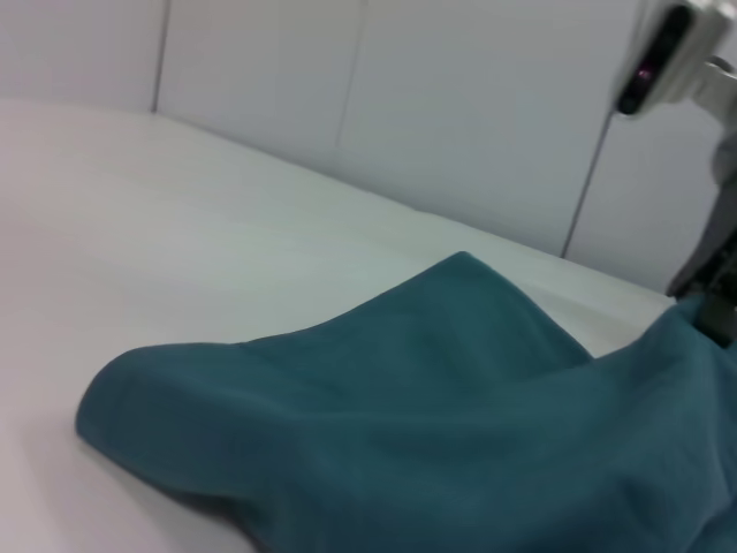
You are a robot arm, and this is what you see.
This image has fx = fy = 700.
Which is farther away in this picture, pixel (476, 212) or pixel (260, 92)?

pixel (260, 92)

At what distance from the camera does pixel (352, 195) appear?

97.5 centimeters

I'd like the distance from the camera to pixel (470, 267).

37.6 centimeters

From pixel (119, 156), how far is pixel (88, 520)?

68.0 centimeters

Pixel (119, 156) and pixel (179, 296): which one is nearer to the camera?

pixel (179, 296)

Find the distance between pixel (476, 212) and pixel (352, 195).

17.2 centimeters

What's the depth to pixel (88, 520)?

23.6 centimeters

